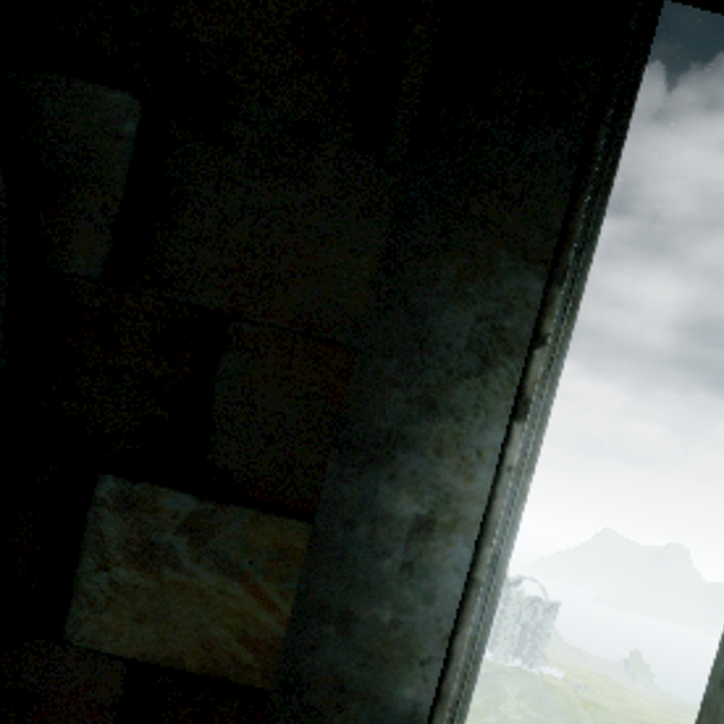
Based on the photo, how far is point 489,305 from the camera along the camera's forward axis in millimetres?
3326

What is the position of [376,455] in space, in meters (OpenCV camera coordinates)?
(0.05, 0.37, 3.20)

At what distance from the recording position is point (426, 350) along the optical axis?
3274 mm

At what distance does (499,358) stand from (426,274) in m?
0.42

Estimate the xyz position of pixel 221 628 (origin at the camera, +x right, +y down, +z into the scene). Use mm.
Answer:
(-326, 621, 1861)

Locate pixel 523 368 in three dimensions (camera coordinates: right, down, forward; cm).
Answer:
(59, 5, 332)

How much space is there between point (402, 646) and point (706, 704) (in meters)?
1.48

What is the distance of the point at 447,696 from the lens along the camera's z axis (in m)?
3.12

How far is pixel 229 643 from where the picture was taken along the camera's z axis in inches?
73.2

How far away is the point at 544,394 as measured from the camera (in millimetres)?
3406

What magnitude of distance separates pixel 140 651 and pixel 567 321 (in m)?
2.24

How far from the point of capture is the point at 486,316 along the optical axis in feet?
10.9

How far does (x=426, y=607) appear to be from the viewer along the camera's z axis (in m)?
3.17

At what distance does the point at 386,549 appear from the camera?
3169 mm

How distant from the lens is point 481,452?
3.26 meters
